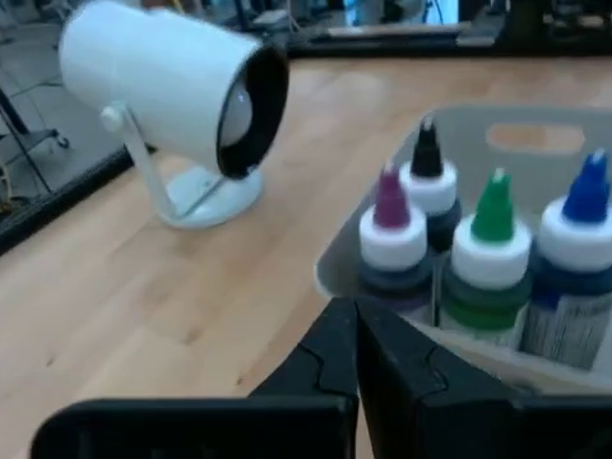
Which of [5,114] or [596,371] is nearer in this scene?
[596,371]

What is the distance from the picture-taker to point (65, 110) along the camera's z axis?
3.597 metres

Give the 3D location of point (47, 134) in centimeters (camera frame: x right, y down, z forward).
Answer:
(-188.2, -69.3, 301.8)

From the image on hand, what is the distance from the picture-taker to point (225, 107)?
0.277 metres

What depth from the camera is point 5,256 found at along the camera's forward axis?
1.280 feet

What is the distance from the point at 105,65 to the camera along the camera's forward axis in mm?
300

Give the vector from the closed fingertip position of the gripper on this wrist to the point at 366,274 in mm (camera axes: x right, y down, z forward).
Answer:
(14, -1, 64)

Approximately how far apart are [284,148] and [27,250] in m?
0.275

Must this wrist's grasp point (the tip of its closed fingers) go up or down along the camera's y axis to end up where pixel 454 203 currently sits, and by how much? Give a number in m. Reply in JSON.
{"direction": "up", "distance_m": 0.033}

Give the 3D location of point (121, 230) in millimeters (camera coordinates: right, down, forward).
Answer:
(-174, 1, 391)

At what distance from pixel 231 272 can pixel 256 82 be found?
6.31 inches

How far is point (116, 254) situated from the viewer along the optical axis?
362mm

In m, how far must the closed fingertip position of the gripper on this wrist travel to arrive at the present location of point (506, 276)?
0.074

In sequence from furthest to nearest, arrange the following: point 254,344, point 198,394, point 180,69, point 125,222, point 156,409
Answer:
point 125,222, point 180,69, point 254,344, point 198,394, point 156,409

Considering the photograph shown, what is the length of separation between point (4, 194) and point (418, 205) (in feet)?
9.664

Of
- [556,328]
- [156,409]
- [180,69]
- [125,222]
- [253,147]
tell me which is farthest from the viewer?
[125,222]

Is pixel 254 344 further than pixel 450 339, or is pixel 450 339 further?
pixel 254 344

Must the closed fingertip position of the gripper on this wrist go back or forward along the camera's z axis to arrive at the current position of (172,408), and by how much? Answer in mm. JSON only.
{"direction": "back", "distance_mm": 74}

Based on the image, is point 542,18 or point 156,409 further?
point 542,18

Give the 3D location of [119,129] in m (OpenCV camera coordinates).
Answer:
(-0.137, -0.074, 0.305)

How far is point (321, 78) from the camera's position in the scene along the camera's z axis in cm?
63.3

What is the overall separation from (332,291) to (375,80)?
18.50 inches

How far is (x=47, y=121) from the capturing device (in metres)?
3.412

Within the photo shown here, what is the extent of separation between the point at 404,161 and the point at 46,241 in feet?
1.129

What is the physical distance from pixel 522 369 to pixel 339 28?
0.766 metres

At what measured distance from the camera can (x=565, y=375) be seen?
0.128 m

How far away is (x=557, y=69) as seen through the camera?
19.99 inches
